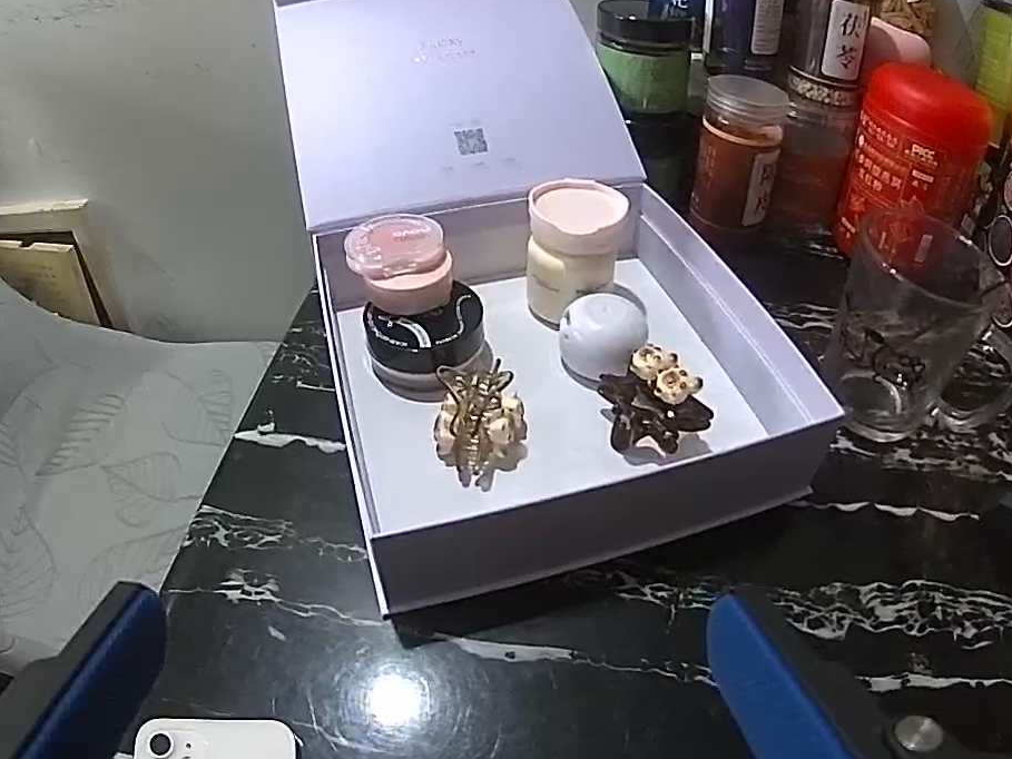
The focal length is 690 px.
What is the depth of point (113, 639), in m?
0.090
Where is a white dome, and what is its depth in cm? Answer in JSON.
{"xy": [605, 334], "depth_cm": 36.2}
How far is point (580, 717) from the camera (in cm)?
25.2
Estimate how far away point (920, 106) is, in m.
0.350
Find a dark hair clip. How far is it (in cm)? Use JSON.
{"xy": [658, 404], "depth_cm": 32.8}
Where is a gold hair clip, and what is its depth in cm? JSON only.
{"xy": [480, 426], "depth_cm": 33.4}
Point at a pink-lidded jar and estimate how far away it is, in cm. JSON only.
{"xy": [402, 254], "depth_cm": 37.1}
